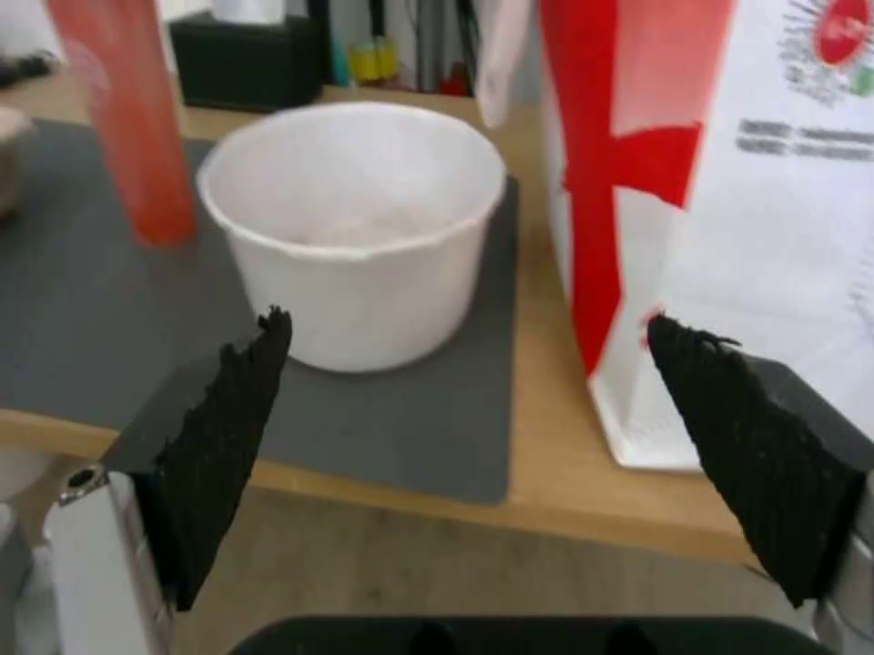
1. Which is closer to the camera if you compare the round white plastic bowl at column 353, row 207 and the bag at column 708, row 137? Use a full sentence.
In this photo, of the round white plastic bowl at column 353, row 207 and the bag at column 708, row 137, the one closer to the camera is the bag.
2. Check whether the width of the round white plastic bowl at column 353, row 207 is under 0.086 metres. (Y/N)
N
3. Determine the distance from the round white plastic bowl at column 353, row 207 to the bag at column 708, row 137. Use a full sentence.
The actual distance between the round white plastic bowl at column 353, row 207 and the bag at column 708, row 137 is close to 343 millimetres.
